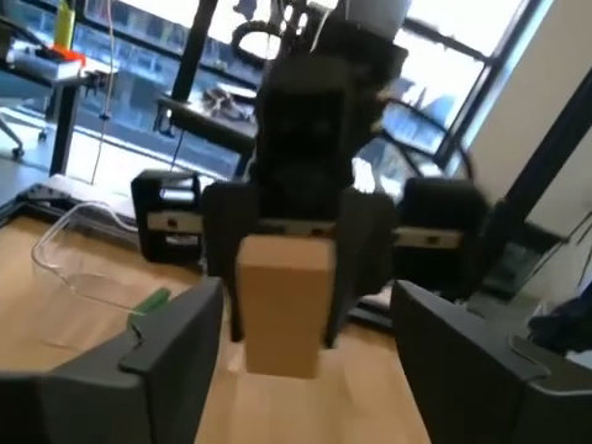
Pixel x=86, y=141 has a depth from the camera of 299.3 cm.
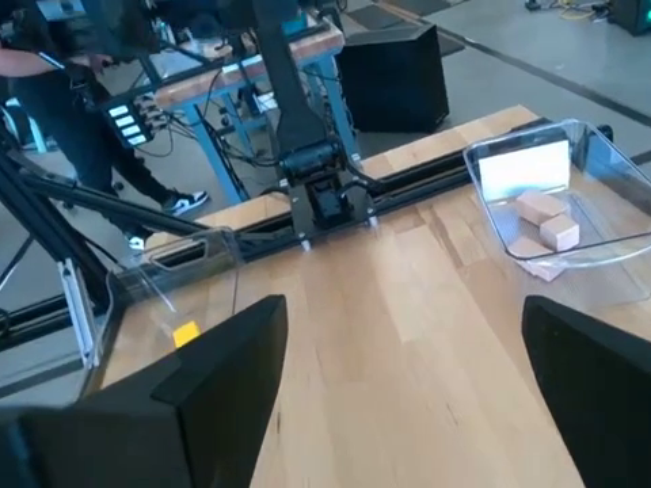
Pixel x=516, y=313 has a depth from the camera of 44.8 cm.
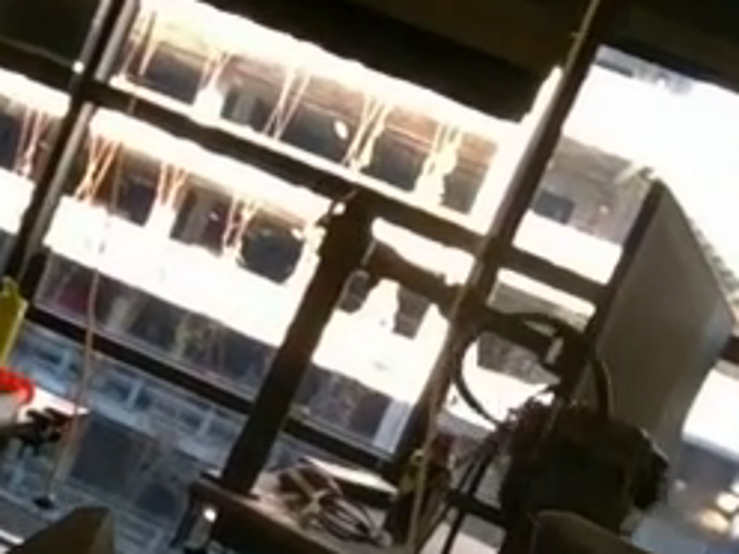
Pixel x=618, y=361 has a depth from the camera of 111.3 cm.
